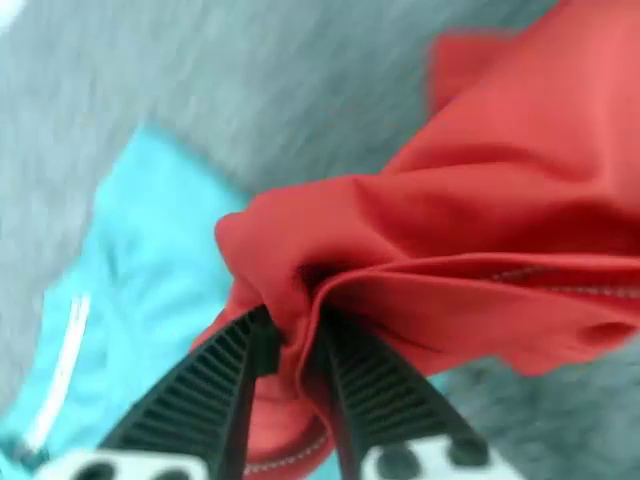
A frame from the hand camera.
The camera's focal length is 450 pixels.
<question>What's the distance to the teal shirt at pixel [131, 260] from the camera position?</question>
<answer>Roughly 253 mm from the viewpoint.</answer>
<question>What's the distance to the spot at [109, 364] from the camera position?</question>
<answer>Roughly 259 mm from the viewpoint.</answer>
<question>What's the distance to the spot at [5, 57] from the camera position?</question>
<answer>Roughly 266 mm from the viewpoint.</answer>
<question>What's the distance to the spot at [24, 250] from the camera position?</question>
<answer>Roughly 268 mm from the viewpoint.</answer>
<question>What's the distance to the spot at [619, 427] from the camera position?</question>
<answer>Roughly 209 mm from the viewpoint.</answer>
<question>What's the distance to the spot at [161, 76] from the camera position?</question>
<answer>Roughly 245 mm from the viewpoint.</answer>
